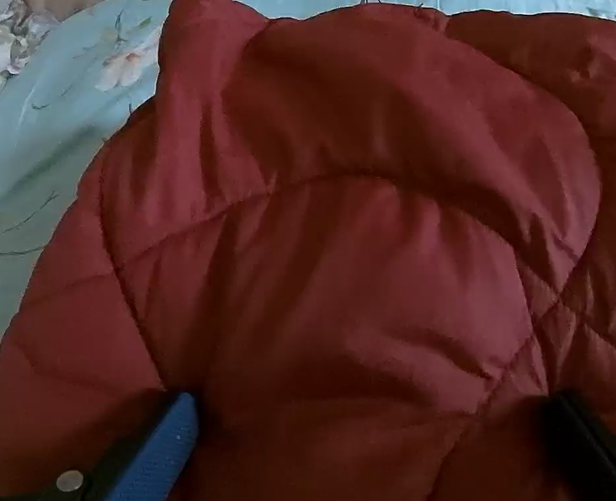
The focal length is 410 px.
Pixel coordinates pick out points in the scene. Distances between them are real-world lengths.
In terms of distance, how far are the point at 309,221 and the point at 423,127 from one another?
43 mm

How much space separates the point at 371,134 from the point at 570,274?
0.072m

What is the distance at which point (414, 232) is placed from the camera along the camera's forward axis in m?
0.106

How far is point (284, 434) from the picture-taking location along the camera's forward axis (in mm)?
95

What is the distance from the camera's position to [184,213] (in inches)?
4.89

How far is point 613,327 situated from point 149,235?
140 mm

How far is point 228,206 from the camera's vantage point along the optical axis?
0.125 meters

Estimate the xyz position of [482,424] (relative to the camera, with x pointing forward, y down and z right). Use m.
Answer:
(0.092, 0.045, 0.044)

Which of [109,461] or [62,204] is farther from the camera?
[62,204]

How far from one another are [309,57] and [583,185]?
0.102 metres

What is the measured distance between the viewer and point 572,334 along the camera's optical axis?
9.4cm

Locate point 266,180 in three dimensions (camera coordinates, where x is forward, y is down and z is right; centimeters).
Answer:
(12.6, -2.2, -1.3)

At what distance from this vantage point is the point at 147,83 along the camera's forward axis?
12.56 inches

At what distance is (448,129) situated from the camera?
111 millimetres

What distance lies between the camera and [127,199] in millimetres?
124

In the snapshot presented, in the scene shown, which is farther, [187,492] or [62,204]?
[62,204]

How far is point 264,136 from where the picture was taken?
0.430 ft

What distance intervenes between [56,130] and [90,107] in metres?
0.038

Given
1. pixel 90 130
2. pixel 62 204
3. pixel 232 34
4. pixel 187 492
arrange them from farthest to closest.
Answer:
pixel 90 130 → pixel 62 204 → pixel 232 34 → pixel 187 492

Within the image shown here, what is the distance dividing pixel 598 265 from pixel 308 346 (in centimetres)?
8.5

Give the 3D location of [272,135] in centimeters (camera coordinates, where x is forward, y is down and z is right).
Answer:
(13.0, -3.7, -1.2)

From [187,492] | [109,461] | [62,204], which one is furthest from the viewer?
[62,204]
